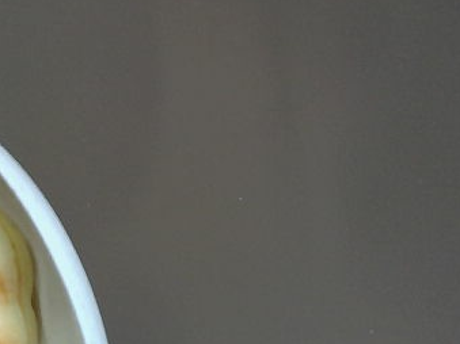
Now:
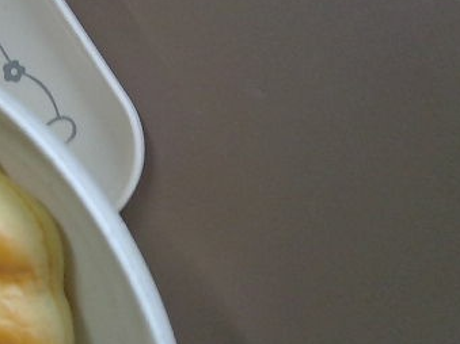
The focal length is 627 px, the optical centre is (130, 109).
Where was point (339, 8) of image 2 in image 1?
out of view
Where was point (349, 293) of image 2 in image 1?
out of view
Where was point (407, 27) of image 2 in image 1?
out of view
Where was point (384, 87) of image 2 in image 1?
out of view
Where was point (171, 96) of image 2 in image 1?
out of view
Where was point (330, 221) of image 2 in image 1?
out of view
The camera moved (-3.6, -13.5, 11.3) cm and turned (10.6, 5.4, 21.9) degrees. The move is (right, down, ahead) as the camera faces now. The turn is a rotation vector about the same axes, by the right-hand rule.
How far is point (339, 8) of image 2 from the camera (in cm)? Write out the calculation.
Match in image 1: out of view, so can't triangulate
Estimated depth ≈ 22.4 cm
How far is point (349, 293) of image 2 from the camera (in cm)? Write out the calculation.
Match in image 1: out of view, so can't triangulate
Estimated depth ≈ 23.1 cm
